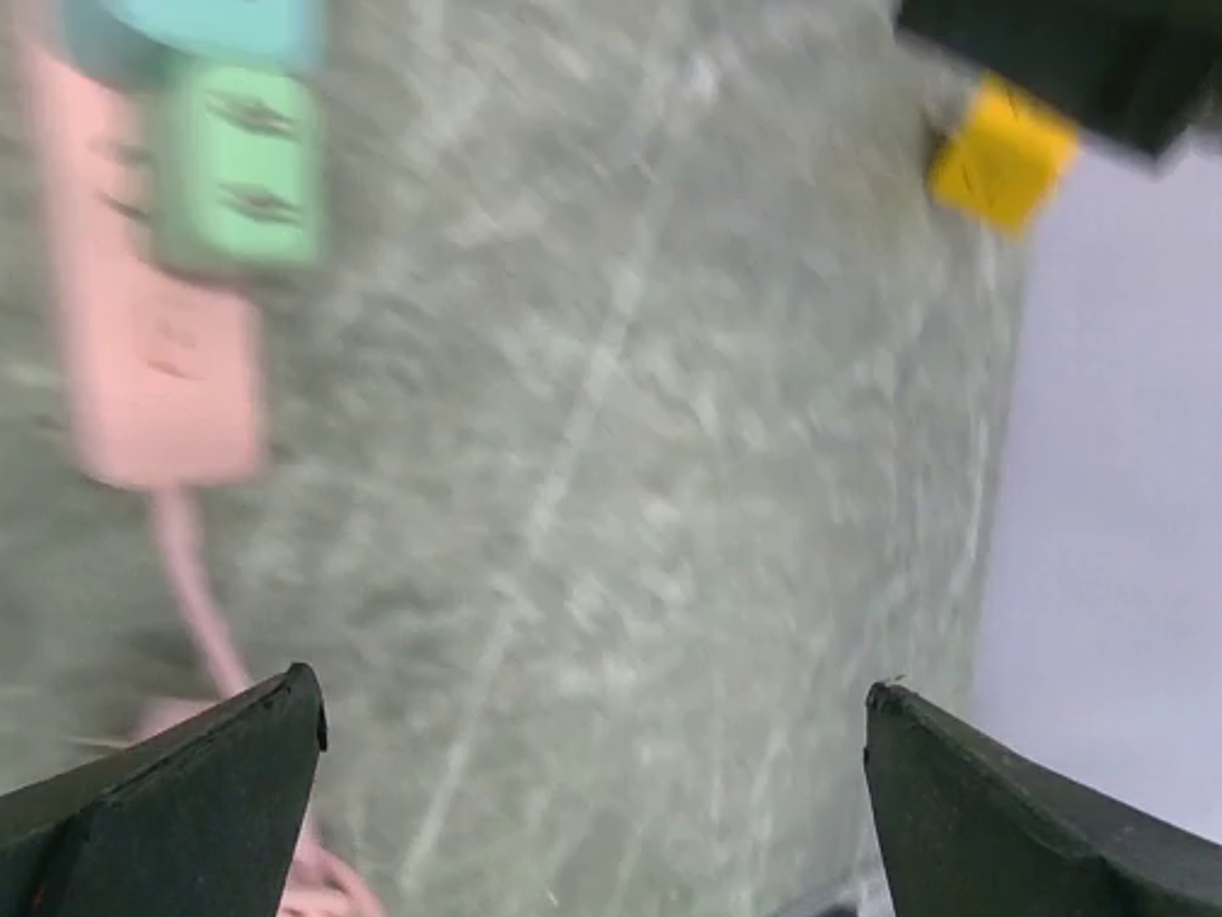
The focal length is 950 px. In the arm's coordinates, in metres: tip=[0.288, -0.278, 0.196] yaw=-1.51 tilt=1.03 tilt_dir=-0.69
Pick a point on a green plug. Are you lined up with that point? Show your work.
Green plug: pixel (235, 134)
Spot straight below the gripper: (135, 559)
Gap right in the image ≈ 0.000 m
Gap up in the image ≈ 0.101 m
Image right, in the arm's axes = (cos(yaw), sin(yaw)) = (cos(-1.51), sin(-1.51)) = (0.061, -0.998)
Image up, in the arm's axes = (-sin(yaw), cos(yaw)) = (0.998, 0.061)
Move = gap right * image right + gap up * image up = 0.000 * (0.061, -0.998) + 0.101 * (0.998, 0.061) = (0.101, 0.006) m
Goal = tip + move = (0.288, -0.278) + (0.101, 0.006) = (0.389, -0.272) m
Distance to move = sqrt(0.101^2 + 0.006^2) = 0.101 m
Lined up (within 0.02 m)? 0.101 >= 0.02, so no
